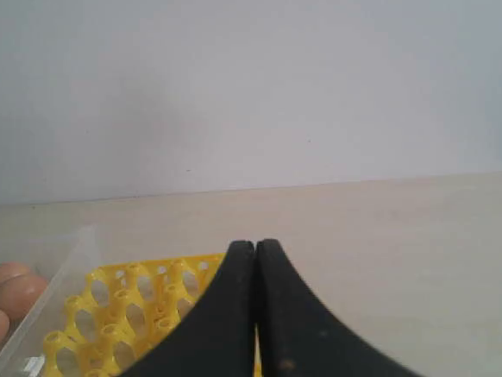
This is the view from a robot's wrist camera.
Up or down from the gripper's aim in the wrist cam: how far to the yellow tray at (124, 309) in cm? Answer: Should be 18.9 cm down.
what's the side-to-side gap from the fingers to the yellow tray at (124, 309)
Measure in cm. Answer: Roughly 11.0 cm to the left.
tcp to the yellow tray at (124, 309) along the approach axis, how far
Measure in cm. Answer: 20.9 cm more.
